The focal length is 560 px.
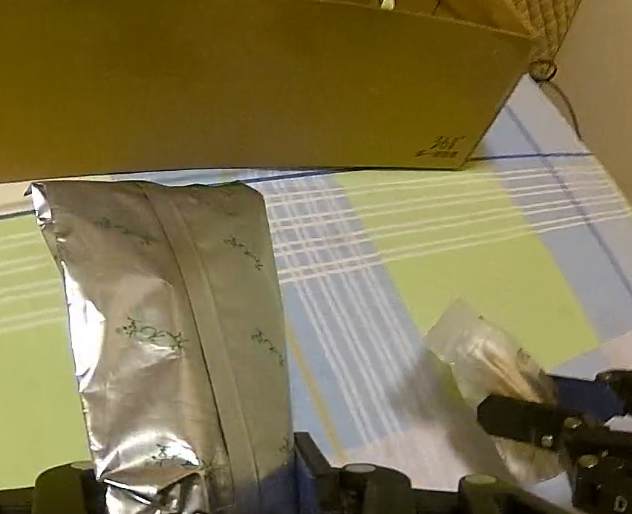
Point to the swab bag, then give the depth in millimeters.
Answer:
[493,357], 232 millimeters

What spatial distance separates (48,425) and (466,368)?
0.189m

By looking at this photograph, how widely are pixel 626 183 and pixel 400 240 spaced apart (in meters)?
0.801

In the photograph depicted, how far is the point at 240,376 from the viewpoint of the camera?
0.121 meters

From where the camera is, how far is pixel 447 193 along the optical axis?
0.392 meters

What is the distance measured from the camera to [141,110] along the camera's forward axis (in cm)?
27.6

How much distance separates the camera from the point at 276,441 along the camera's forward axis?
12.0 centimetres

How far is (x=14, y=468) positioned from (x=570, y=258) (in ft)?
1.291

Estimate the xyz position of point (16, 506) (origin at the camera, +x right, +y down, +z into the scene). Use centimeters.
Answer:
(-5.2, 4.4, 8.1)

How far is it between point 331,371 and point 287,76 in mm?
157

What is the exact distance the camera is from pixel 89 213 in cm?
12.0

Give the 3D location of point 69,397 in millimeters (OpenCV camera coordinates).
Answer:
(-112, 64, 230)

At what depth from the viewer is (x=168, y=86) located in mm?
267

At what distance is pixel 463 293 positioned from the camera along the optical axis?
1.119ft

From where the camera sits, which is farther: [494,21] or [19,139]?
[494,21]

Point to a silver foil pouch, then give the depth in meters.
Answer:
(165, 327), 0.116 meters

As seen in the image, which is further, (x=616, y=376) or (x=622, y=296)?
(x=622, y=296)

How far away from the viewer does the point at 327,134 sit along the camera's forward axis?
0.336 metres

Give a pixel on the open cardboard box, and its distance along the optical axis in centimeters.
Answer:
(226,67), 26.8 centimeters

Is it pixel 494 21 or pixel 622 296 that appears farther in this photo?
pixel 622 296
